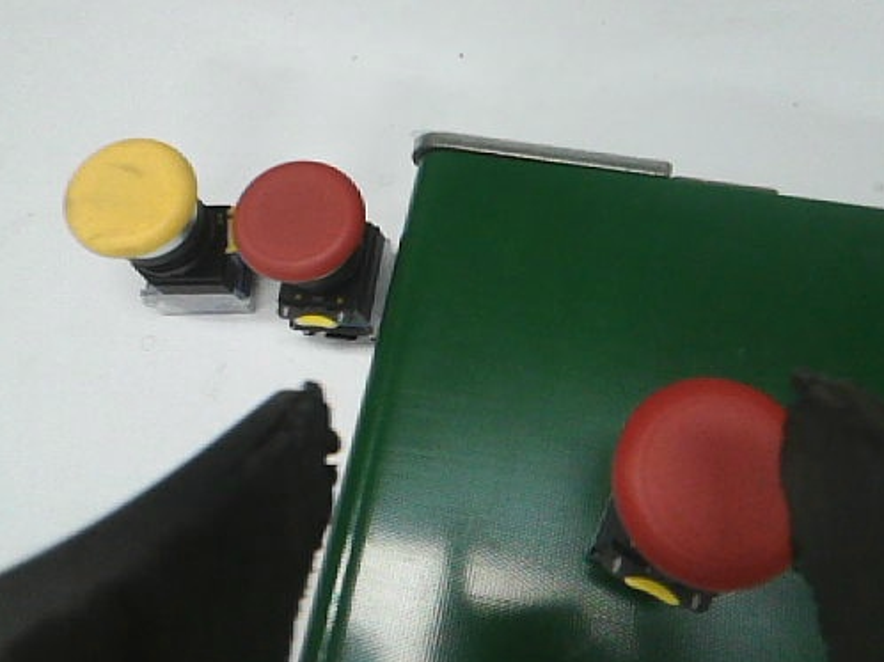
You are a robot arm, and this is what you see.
**In a camera frame with z pointing forward, is the z-offset from the red button at pixel (698, 480) to the yellow button at pixel (134, 192) positive or negative?**
Positive.

**If this photo were flipped horizontally, left to right, would the red button at pixel (698, 480) be on the right or left side of the yellow button at pixel (134, 192)?**
Left.

**To nest the yellow button at pixel (134, 192) onto the red button at pixel (698, 480), which horizontal direction must the yellow button at pixel (134, 192) move as the camera sees it: left or right?**
Right.

**If you crop this photo a little at a time from the top edge, which of the yellow button at pixel (134, 192) or the red button at pixel (698, 480) gets cut off first?**
The yellow button.

